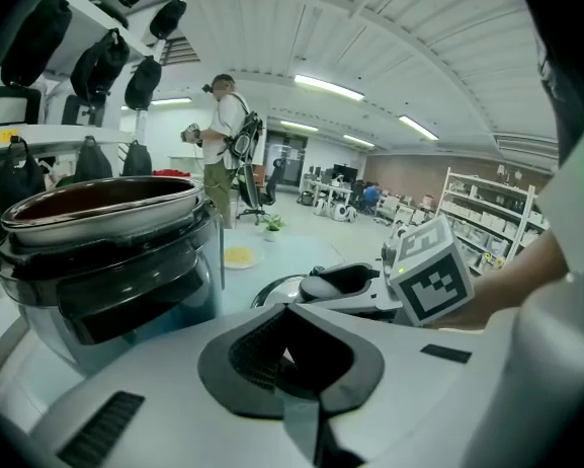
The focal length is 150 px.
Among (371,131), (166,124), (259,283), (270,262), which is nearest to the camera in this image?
(259,283)

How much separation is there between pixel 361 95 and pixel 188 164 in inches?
158.08

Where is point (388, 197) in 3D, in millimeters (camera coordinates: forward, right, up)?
(4288, 3013, 1129)

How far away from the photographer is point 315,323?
0.08 meters

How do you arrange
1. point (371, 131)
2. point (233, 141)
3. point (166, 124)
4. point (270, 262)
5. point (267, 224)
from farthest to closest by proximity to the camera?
point (371, 131) → point (166, 124) → point (233, 141) → point (267, 224) → point (270, 262)

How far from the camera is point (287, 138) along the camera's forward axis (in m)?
4.67

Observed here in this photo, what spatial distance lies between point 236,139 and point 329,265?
117.6 cm

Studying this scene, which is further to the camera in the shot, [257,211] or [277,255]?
[257,211]

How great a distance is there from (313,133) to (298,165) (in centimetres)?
128.4

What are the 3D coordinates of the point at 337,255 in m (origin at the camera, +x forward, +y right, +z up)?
(2.001, 0.609, -0.293)

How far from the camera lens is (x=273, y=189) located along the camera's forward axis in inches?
103.08

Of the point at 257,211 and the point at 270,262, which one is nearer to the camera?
the point at 270,262

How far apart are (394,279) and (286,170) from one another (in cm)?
534.4

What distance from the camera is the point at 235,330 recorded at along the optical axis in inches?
2.59

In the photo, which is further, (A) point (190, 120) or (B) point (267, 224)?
(A) point (190, 120)

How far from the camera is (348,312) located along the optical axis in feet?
0.52

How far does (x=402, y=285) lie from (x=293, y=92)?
13.642 feet

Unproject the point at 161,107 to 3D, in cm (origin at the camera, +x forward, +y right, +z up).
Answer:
(246.2, -339.7, 330.0)

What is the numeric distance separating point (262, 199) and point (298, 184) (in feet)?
9.46

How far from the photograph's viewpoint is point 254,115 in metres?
1.05

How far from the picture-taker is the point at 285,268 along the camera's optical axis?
41.0cm

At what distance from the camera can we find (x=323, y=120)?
402.2 cm

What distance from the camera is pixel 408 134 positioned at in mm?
3214
